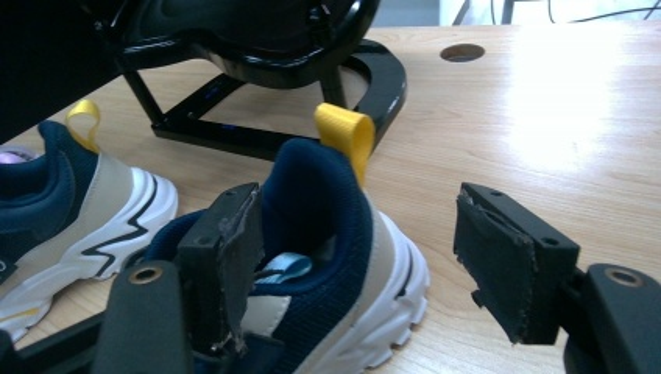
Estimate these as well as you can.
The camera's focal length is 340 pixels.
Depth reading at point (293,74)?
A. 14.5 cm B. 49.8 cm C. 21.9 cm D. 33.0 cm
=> C
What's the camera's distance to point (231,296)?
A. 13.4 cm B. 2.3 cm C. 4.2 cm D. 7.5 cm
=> D
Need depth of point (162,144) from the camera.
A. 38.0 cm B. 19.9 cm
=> A
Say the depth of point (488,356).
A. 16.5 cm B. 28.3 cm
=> A
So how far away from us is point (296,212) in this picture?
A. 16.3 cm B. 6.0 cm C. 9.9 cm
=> A
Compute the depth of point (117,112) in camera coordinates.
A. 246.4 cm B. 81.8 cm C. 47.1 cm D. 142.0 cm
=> C
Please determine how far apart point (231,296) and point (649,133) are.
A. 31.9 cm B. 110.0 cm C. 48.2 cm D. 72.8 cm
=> A
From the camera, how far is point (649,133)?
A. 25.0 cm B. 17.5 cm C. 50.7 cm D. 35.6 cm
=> A
